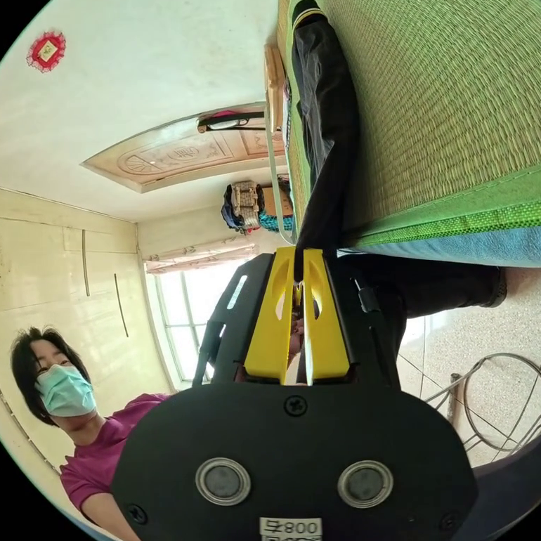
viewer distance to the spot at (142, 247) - 299 cm.
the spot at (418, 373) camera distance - 77 cm.
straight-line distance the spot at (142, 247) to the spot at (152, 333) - 148 cm.
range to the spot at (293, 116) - 54 cm.
